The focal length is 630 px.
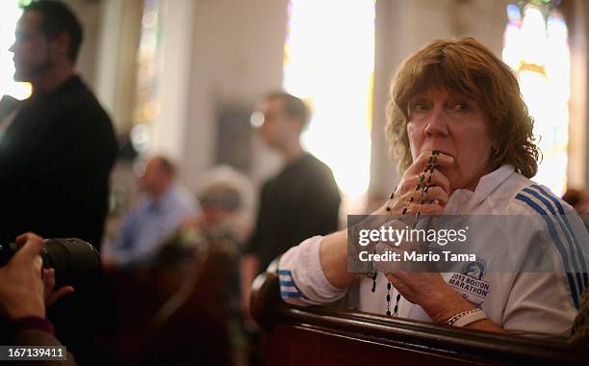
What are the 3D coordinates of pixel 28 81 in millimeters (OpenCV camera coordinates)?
(-879, -336, 2082)

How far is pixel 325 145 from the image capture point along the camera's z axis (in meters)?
6.03

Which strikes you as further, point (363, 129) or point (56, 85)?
point (363, 129)

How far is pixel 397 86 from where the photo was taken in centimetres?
139

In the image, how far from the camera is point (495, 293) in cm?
116

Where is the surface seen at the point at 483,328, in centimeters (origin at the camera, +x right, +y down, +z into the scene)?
(33, 25, 110)

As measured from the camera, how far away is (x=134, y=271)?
446cm

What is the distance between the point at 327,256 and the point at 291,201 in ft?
5.28

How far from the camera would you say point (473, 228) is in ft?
4.00

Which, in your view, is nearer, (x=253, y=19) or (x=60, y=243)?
(x=60, y=243)

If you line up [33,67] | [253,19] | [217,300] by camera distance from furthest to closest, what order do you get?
[253,19] > [217,300] > [33,67]

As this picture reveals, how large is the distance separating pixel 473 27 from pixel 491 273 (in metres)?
0.75

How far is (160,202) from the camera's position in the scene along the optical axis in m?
4.96

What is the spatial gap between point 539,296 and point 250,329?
2.58m

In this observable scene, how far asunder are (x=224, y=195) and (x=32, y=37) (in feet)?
7.38

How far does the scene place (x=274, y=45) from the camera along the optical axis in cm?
803

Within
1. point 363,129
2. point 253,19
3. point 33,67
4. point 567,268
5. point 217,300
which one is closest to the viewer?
point 567,268

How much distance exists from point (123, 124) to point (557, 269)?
7613 millimetres

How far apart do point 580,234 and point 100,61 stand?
786 centimetres

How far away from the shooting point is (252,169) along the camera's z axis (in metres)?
7.73

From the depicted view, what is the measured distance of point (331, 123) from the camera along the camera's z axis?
22.2 feet

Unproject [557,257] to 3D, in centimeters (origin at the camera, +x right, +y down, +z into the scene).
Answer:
(46, 13, 110)

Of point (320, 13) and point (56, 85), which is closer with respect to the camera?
point (56, 85)
